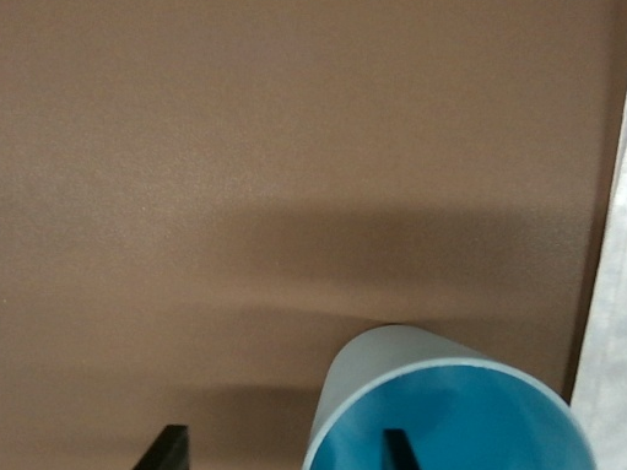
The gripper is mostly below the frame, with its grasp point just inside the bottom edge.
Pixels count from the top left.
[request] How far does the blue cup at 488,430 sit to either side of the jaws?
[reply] Right: 7.4 cm.
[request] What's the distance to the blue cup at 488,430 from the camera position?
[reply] 17.1 cm.
